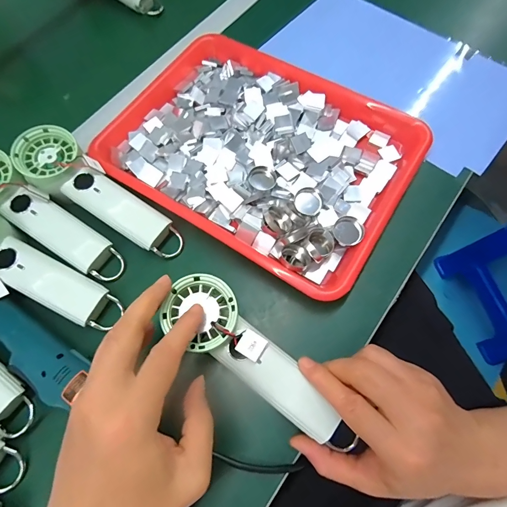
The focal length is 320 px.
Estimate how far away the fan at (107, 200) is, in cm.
34.2
